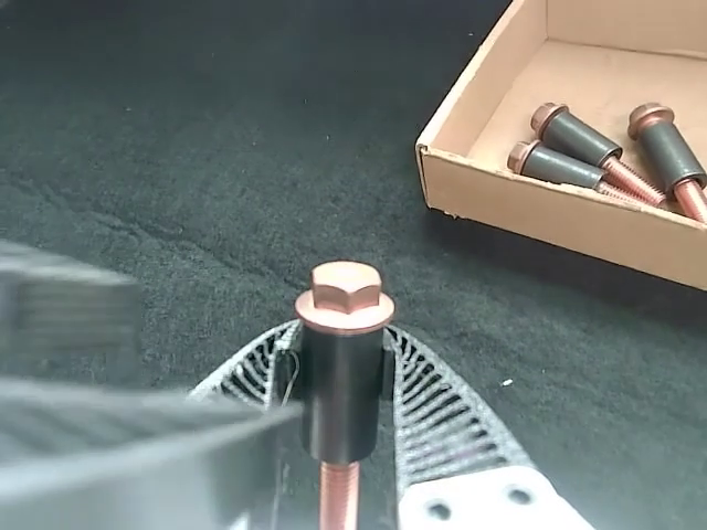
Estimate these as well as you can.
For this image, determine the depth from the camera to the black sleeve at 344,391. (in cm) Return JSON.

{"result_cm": 11.8}

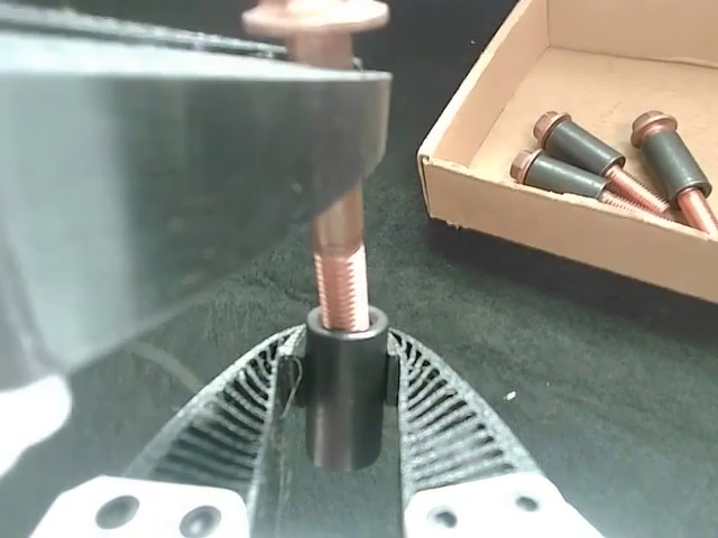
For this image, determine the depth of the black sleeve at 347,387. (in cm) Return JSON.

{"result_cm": 11.9}

